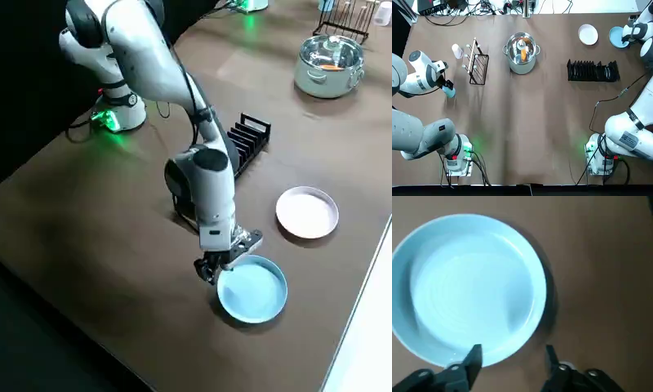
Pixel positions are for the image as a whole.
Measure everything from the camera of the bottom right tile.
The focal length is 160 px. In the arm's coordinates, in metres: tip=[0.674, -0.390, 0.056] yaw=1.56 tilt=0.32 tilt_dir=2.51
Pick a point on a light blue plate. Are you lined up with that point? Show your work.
Light blue plate: at (469, 290)
Going straight down, the gripper lands at: (510, 344)
Offset right in the picture ≈ -0.050 m
Offset up in the picture ≈ 0.065 m
Picture right, in the arm's axes = (cos(yaw), sin(yaw)) = (cos(1.56), sin(1.56)) = (0.011, 1.000)
Picture up, in the arm's axes = (-sin(yaw), cos(yaw)) = (-1.000, 0.011)
Move = offset right × picture right + offset up × picture up = -0.050 × (0.011, 1.000) + 0.065 × (-1.000, 0.011) = (-0.066, -0.049) m
New position = tip + move = (0.674, -0.390) + (-0.066, -0.049) = (0.608, -0.439) m
Distance to move = √((-0.066)² + (-0.049)²) = 0.082 m
Lined up (within 0.02 m)? 0.082 ≥ 0.02, so no
